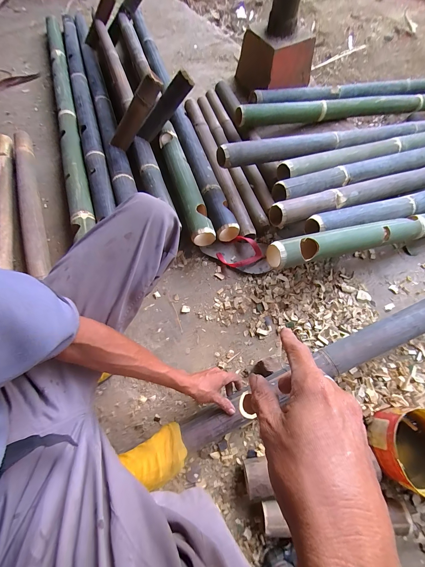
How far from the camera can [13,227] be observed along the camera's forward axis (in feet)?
2.379

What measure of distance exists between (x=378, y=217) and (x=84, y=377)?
2.499 ft

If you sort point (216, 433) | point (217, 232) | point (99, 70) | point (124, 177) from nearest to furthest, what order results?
point (216, 433) → point (217, 232) → point (124, 177) → point (99, 70)

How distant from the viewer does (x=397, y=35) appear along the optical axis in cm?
124.8

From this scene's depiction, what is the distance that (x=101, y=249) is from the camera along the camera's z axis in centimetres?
36.9

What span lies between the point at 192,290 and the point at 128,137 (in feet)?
1.846

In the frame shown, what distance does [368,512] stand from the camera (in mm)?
116

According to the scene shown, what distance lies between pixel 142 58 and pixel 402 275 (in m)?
1.199

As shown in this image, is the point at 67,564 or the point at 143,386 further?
the point at 143,386

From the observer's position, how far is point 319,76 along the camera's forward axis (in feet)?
4.087

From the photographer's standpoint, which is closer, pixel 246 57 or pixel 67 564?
pixel 67 564

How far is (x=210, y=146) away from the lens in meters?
0.870

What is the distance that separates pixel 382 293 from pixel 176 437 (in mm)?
634

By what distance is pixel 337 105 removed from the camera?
82.8 centimetres

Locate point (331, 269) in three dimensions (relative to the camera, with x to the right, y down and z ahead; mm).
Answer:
(339, -39, 682)

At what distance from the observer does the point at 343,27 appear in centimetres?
123.1

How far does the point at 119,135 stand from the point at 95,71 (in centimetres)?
72.8

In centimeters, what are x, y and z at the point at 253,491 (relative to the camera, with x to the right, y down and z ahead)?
(7.8, 39.7, 45.6)

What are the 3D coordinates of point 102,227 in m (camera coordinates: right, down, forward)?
(-0.179, -0.091, 0.389)

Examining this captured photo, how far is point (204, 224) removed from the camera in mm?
630

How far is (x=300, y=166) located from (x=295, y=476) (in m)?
0.720

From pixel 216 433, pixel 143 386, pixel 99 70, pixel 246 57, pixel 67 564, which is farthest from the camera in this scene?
pixel 99 70

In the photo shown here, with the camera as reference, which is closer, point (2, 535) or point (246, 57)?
point (2, 535)
